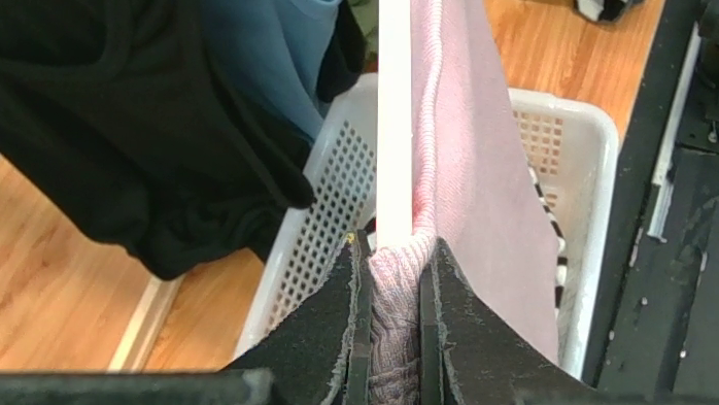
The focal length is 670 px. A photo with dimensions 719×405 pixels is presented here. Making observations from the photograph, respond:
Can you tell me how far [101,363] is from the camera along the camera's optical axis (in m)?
0.702

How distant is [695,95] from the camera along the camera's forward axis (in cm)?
66.8

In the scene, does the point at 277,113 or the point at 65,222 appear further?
the point at 65,222

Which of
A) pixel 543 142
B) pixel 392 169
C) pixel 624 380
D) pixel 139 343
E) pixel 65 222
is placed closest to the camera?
pixel 392 169

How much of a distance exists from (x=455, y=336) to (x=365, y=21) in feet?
2.134

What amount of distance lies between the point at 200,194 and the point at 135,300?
153mm

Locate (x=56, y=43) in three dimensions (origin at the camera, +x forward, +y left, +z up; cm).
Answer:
(46.7, 20.8, 11.0)

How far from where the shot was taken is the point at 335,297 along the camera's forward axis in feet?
0.343

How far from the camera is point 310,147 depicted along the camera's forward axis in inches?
24.64

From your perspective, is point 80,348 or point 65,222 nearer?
point 80,348

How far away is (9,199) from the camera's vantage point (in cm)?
82.4

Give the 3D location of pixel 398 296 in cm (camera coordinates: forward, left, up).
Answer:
(10.6, -0.6, -1.5)

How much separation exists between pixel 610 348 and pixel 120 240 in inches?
18.41

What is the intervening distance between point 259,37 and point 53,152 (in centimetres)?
21.1

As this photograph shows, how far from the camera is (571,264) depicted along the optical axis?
566 millimetres

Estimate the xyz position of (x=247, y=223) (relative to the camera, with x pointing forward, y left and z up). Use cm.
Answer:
(65.4, 10.6, -1.9)

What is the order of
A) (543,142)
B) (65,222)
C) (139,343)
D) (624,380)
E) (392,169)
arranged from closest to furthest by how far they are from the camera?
(392,169)
(624,380)
(543,142)
(139,343)
(65,222)

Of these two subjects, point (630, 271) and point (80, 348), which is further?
point (80, 348)

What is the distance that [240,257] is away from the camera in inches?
28.27

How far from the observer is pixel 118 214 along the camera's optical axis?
0.649 metres

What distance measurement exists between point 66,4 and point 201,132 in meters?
0.138

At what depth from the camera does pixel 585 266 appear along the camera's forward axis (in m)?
0.526

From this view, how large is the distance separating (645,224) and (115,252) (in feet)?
1.834
